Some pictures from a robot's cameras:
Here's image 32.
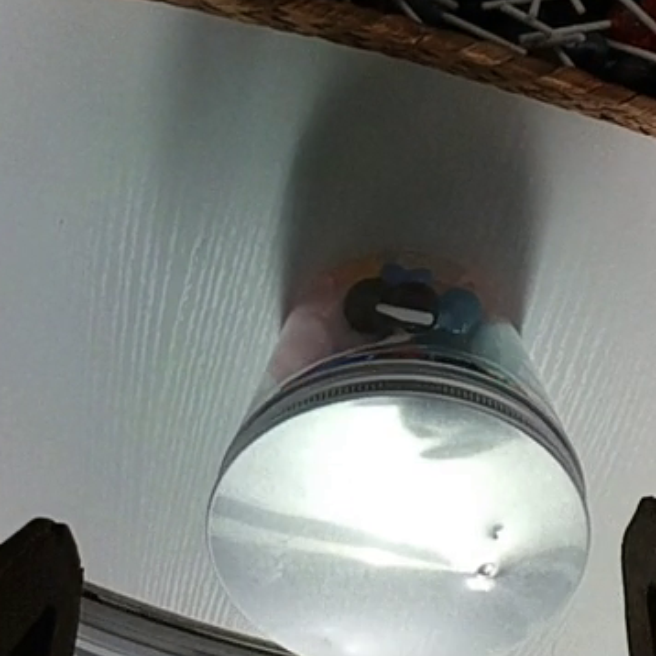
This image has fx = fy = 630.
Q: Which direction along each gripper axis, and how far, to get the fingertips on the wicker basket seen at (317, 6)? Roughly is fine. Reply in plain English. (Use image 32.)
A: 0.00 m to the left, 0.08 m up and 0.07 m forward from the fingertips.
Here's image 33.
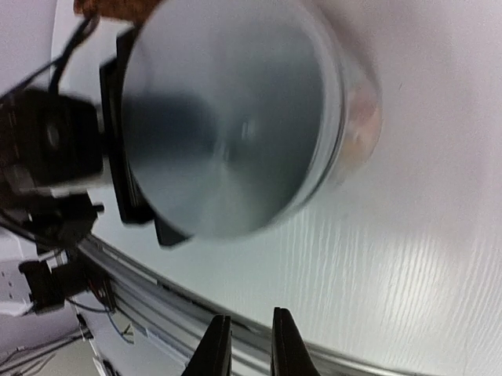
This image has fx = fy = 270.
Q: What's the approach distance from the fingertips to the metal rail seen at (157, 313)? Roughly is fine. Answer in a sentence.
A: It's 0.14 m.
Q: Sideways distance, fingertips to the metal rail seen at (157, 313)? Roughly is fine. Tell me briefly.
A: Around 0.11 m to the left.
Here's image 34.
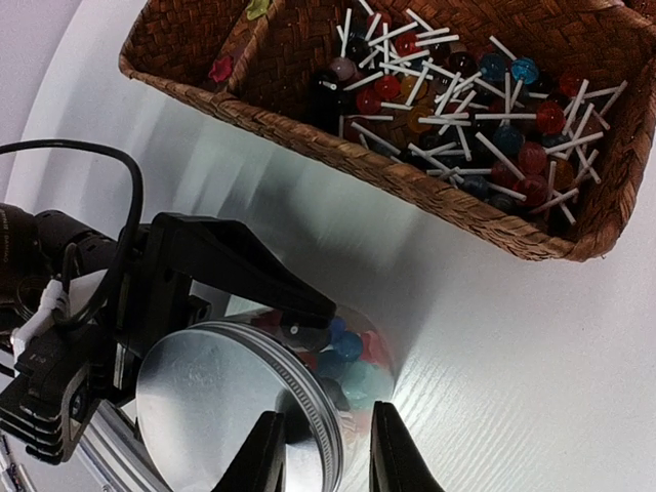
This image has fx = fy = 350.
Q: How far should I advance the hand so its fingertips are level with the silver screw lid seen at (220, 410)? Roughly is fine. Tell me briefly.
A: 0.01 m ahead.
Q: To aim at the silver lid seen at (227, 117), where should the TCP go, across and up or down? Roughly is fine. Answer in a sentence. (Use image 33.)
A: Slide 0.00 m to the left and 0.07 m up.
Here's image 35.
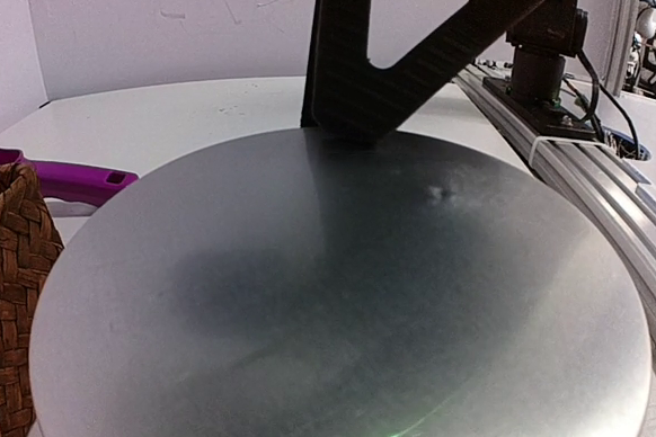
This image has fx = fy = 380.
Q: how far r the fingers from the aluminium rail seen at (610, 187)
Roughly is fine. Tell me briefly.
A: Looks like 0.28 m.
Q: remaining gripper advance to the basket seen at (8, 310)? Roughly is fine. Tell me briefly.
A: Roughly 0.02 m.
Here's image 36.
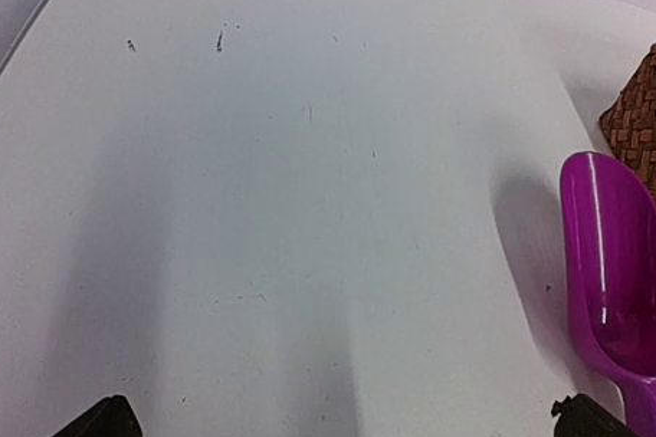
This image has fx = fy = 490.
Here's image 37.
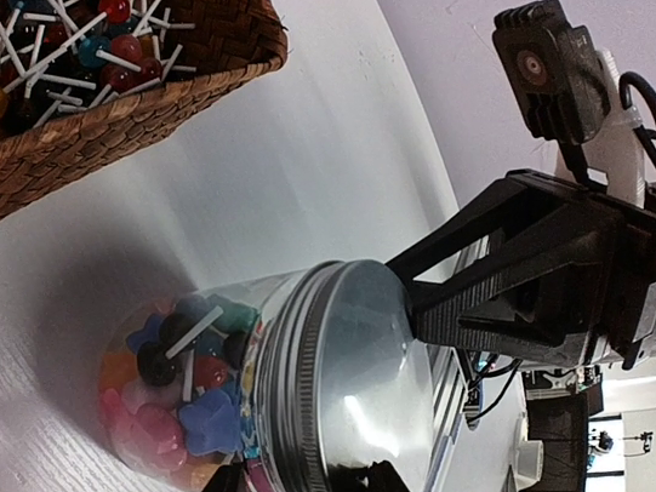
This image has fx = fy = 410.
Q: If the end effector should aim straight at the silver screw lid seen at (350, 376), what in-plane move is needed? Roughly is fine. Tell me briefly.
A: 0.01 m to the right and 0.02 m up, roughly.
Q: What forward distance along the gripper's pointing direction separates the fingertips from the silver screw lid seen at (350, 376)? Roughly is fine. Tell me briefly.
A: The silver screw lid seen at (350, 376): 0.02 m.
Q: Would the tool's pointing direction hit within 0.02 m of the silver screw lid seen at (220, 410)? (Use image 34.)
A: no
